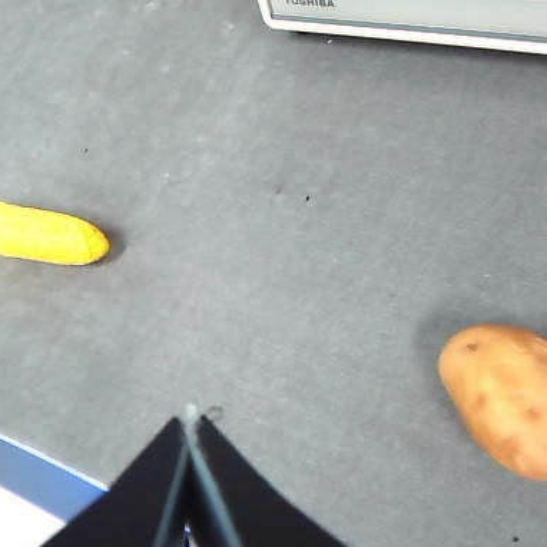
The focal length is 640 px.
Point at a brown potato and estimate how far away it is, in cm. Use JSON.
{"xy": [517, 400], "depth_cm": 33.6}
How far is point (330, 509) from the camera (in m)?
0.40
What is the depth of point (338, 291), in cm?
45.3
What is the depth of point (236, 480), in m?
0.10
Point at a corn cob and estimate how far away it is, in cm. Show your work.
Position in the image: (36, 235)
Endpoints: (32, 261), (42, 209)
Size in pixels = sqrt((42 - 32)**2 + (261 - 209)**2) = 53 px
Real size ~ 4.3 cm
Distance = focal length * real size / size in pixels = 640 * 4.3 / 53 = 51.9 cm
